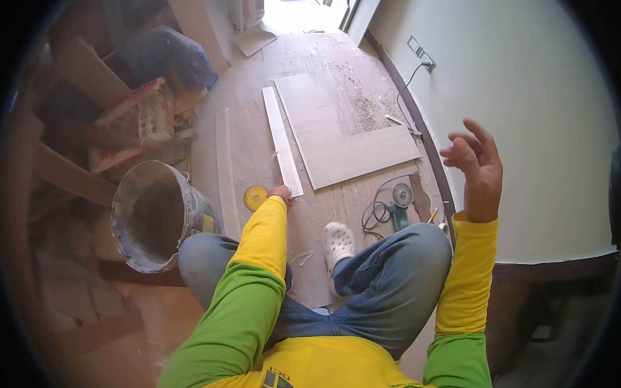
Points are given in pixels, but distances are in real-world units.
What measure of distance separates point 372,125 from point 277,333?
35.65 inches

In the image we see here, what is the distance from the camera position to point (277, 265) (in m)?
0.33

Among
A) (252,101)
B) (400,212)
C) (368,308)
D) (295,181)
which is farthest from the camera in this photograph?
(252,101)

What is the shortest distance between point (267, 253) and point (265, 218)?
11.5 centimetres

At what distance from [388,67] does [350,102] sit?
464mm

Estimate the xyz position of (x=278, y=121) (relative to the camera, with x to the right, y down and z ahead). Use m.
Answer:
(-0.130, -0.291, 0.785)

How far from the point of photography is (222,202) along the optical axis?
75.4 cm

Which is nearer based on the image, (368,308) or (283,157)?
(368,308)

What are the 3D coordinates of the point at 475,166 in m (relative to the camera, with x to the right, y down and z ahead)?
(0.201, -0.035, 0.190)

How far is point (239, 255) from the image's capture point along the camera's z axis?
12.58 inches

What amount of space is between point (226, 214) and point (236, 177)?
152 mm

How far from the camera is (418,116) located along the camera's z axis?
2.986ft

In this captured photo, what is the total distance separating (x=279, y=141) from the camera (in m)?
0.74

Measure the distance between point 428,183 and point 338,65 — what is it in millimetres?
805

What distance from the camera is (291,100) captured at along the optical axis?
2.935ft

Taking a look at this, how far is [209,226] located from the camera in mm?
600

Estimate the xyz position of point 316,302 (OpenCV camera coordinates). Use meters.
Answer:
(0.021, 0.408, 0.698)

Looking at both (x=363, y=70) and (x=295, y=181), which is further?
(x=363, y=70)

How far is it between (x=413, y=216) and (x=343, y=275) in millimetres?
445

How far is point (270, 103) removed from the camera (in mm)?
850

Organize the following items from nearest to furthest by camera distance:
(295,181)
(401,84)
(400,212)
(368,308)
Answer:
(368,308)
(295,181)
(400,212)
(401,84)

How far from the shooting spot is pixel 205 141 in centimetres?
80.5

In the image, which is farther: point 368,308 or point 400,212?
point 400,212
